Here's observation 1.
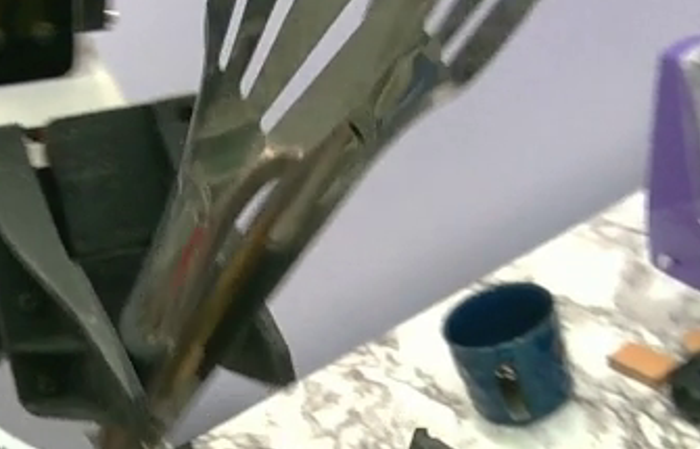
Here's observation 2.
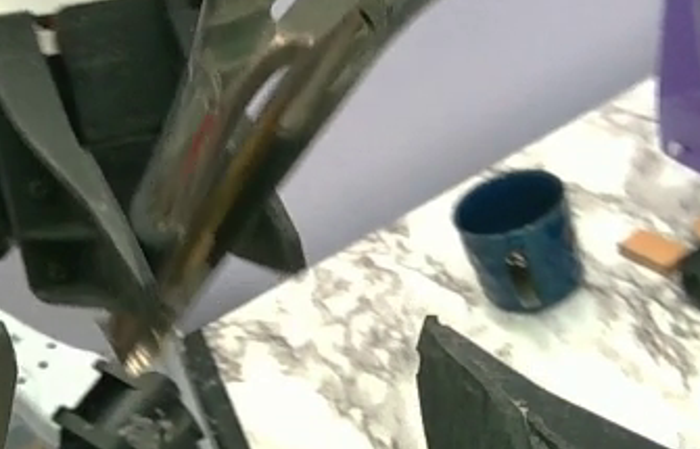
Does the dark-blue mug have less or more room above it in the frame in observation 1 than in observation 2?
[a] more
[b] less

[a] more

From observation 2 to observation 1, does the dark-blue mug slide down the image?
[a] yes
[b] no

[a] yes

